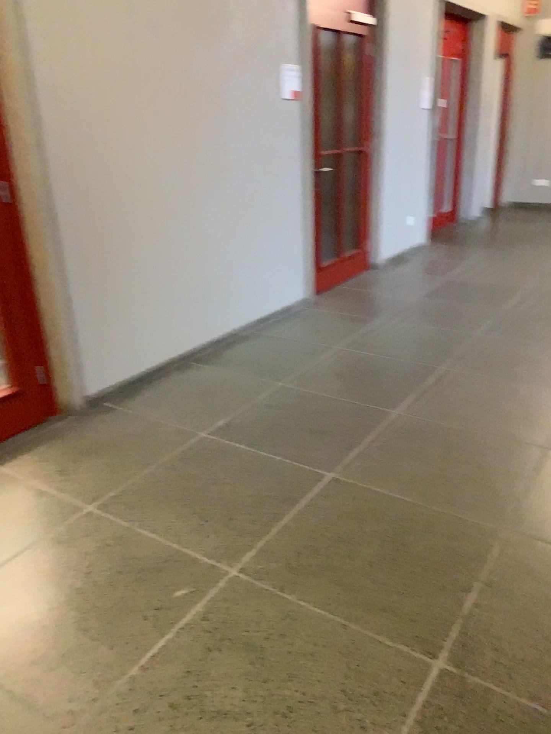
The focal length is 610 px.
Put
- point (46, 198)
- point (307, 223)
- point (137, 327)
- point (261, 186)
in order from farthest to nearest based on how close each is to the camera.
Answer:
1. point (307, 223)
2. point (261, 186)
3. point (137, 327)
4. point (46, 198)

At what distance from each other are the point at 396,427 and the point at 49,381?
172cm

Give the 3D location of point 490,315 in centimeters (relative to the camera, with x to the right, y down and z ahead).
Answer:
(156, -31, 438)

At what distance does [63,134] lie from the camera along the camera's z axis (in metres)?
2.85

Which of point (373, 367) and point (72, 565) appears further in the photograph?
point (373, 367)

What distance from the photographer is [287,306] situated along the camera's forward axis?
187 inches

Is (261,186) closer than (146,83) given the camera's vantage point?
No

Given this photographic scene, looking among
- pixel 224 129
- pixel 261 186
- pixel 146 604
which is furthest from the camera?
pixel 261 186

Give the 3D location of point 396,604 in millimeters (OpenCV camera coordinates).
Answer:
(364, 736, 1819)

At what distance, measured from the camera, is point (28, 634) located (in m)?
1.76

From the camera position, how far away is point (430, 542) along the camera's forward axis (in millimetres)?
2086

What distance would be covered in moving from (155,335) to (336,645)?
91.0 inches

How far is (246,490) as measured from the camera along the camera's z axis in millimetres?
2418

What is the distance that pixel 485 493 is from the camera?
2348 millimetres

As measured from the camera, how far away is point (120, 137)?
10.3ft

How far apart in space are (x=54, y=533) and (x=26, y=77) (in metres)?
1.92

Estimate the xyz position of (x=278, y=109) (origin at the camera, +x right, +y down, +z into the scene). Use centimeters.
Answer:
(3, -178, 433)

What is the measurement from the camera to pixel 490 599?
1829 mm

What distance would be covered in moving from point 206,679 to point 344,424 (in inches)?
58.9

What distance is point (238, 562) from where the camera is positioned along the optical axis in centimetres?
202

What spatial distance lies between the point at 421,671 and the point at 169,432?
1622 mm

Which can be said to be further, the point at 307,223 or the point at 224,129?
the point at 307,223

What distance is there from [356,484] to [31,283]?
5.77 ft
